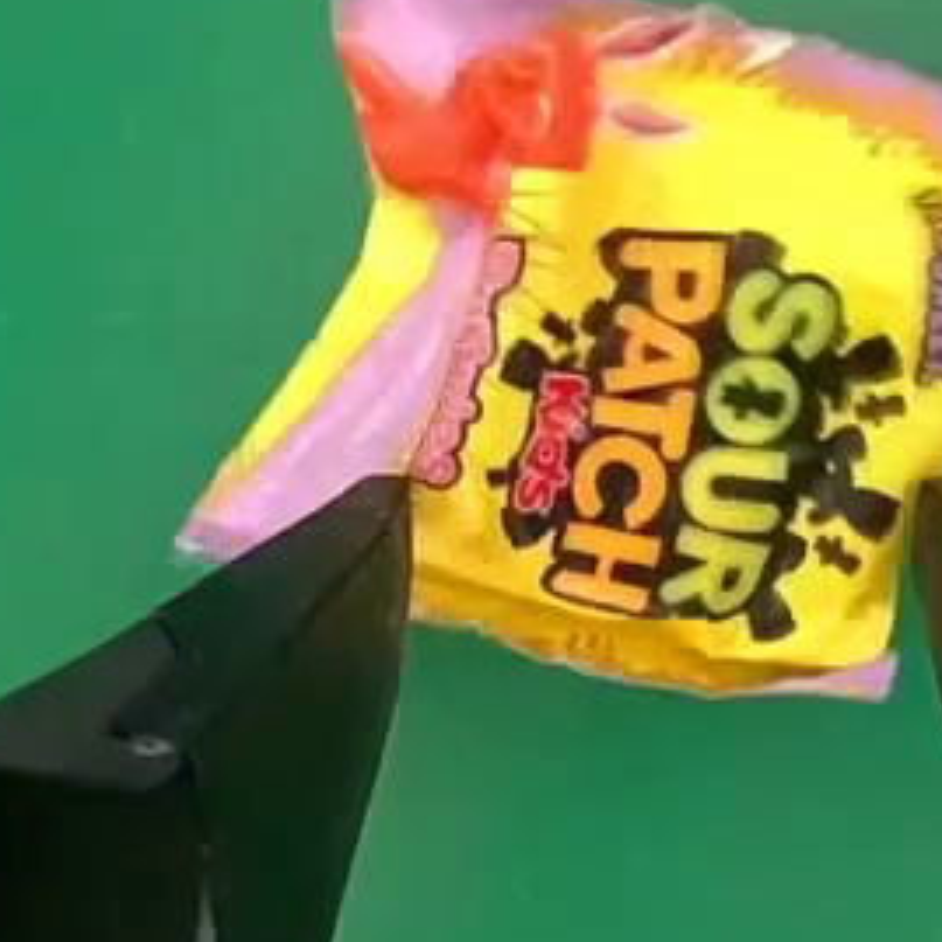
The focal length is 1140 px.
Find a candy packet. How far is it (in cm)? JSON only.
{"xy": [726, 239], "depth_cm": 10.8}
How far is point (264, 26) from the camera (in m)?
0.131
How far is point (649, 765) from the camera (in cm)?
12.9
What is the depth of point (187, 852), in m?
0.061
